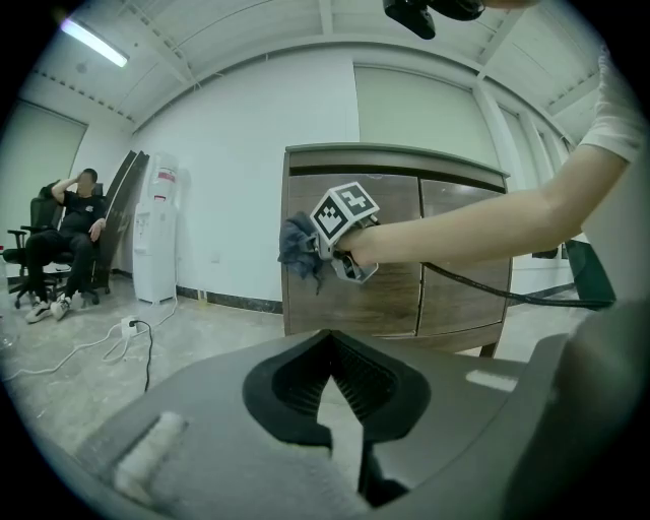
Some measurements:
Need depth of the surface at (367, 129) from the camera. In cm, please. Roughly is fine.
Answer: 105
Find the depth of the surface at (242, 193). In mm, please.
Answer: 954
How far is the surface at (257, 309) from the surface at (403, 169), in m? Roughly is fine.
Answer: 1.12
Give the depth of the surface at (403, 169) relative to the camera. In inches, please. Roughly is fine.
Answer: 14
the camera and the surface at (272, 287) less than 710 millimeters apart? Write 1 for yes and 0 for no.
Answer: 0
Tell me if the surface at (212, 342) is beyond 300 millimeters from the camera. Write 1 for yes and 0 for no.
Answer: 1
